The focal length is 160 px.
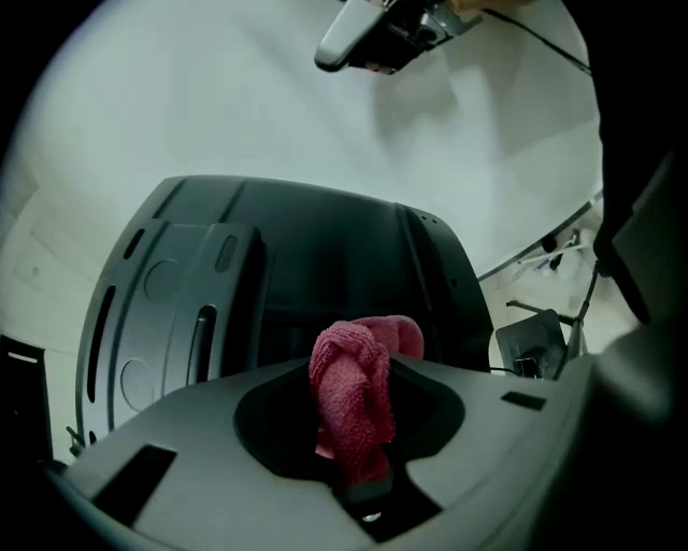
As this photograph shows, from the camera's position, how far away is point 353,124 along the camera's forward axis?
0.310m

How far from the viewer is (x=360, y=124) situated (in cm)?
31.0

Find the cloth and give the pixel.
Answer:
(359, 398)

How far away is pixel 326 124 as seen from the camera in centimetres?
30.9
